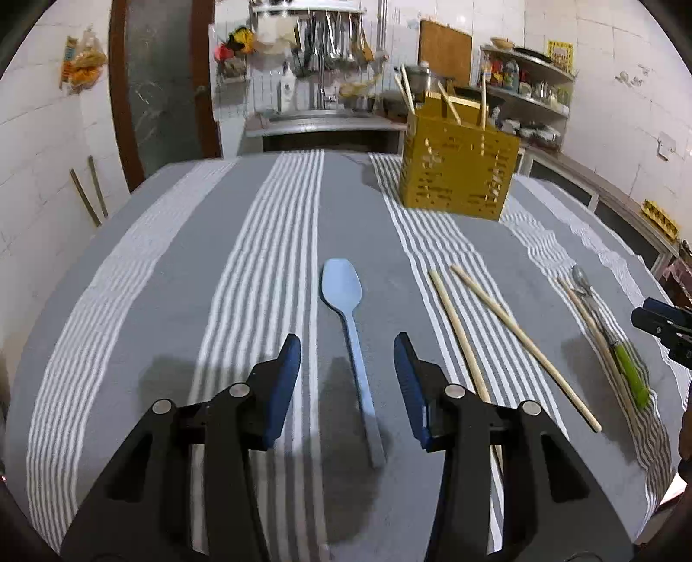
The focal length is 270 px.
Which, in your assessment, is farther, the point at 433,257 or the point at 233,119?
the point at 233,119

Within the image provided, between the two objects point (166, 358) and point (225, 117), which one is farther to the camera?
point (225, 117)

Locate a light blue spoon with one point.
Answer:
[351,337]

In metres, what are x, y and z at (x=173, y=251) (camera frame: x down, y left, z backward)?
(-0.026, 0.189, -0.248)

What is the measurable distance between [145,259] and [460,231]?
1.230ft

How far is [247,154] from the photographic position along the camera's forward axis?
1318 mm

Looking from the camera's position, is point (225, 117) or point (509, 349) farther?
point (225, 117)

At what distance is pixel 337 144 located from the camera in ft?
3.22

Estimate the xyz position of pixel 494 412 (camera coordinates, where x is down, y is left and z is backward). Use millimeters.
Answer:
(44, -48, -69)

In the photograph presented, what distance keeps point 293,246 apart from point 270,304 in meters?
0.08

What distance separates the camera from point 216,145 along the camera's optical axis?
123.1 cm

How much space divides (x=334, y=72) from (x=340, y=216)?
1296 millimetres

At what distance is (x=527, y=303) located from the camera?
0.22 m

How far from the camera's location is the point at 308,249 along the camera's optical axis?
26.1cm

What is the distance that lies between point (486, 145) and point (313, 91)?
125.4cm

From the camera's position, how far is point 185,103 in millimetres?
1009

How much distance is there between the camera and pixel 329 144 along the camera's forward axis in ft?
3.18

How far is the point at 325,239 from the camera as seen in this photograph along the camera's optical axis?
0.906 feet
